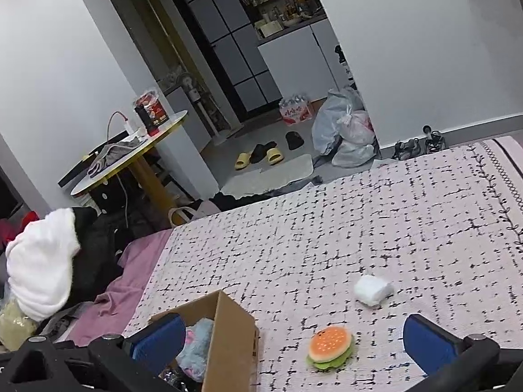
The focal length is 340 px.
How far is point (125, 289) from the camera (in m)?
0.834
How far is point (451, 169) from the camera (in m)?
0.619
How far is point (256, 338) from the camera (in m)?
0.485
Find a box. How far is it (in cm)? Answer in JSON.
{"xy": [231, 374], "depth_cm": 37.9}
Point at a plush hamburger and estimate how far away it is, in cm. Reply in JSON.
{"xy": [332, 346], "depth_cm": 40.0}
